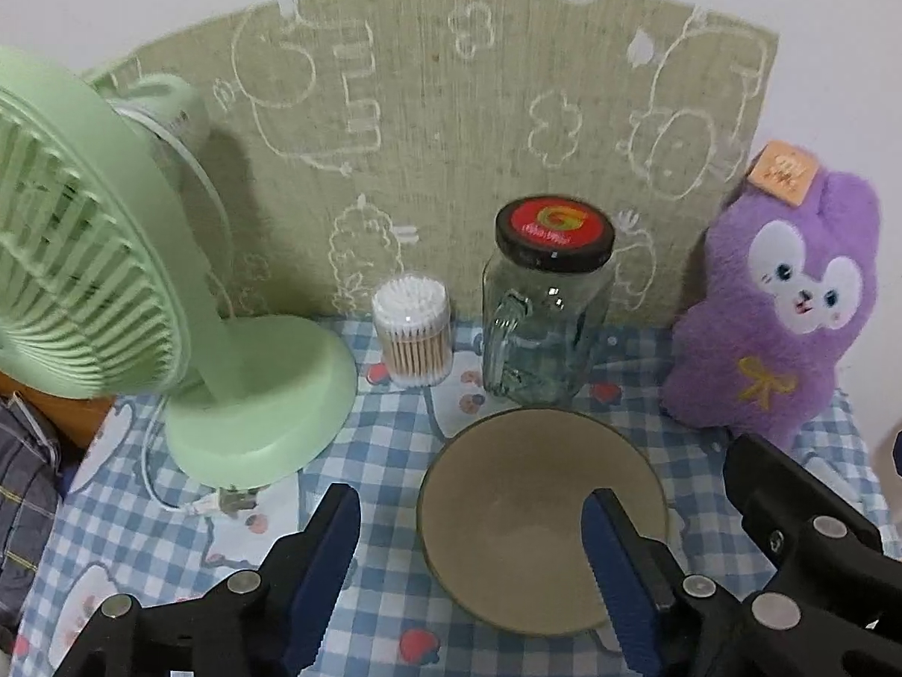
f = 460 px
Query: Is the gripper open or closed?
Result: The gripper is open.
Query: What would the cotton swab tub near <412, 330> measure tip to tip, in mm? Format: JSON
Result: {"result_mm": 86}
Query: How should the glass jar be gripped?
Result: Gently but firmly, around its body.
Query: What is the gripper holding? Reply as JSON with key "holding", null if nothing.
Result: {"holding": null}
